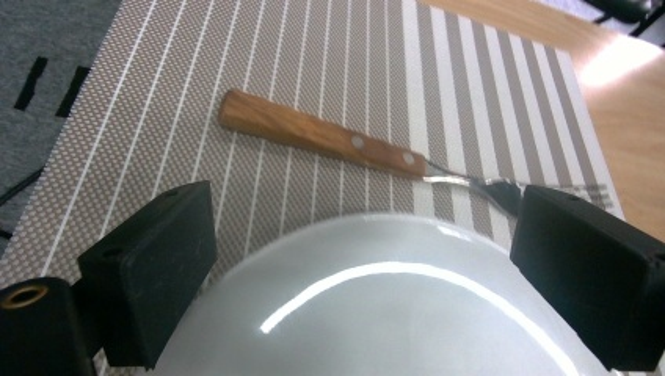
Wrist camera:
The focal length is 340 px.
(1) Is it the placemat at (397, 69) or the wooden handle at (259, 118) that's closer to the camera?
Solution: wooden handle
